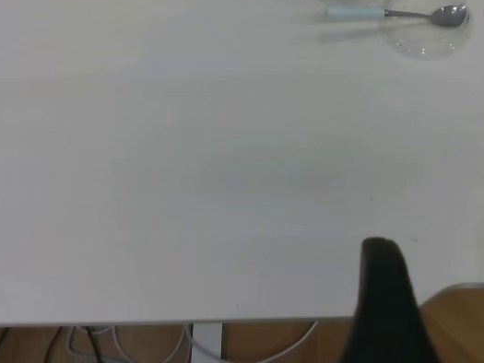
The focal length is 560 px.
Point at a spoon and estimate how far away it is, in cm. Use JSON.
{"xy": [452, 15], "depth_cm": 56.6}
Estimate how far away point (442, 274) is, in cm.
46.0
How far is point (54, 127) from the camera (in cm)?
52.6
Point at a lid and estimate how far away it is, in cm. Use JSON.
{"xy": [415, 38], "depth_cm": 55.8}
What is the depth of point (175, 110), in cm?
53.1
